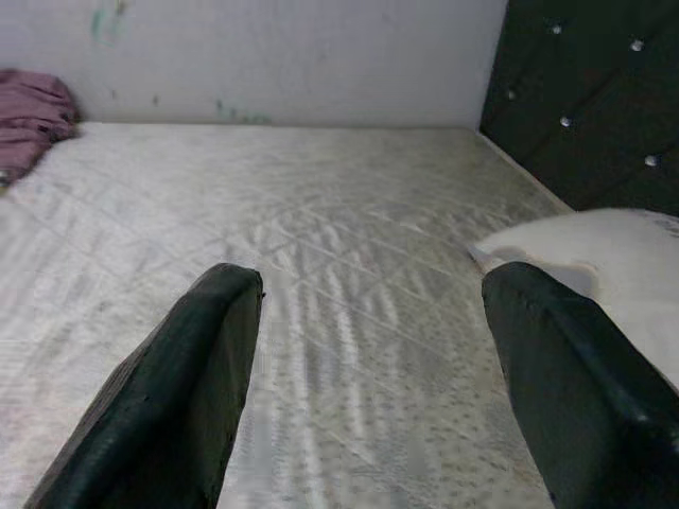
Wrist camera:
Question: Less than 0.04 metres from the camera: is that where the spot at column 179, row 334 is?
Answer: No

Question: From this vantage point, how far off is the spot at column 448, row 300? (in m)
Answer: 0.704 metres.

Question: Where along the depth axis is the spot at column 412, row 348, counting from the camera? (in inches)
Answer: 24.1 inches.

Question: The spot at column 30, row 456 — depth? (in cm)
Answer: It's 44.8 centimetres away.

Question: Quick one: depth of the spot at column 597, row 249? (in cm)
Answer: Around 59.3 centimetres.

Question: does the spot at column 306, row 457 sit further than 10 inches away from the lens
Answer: Yes

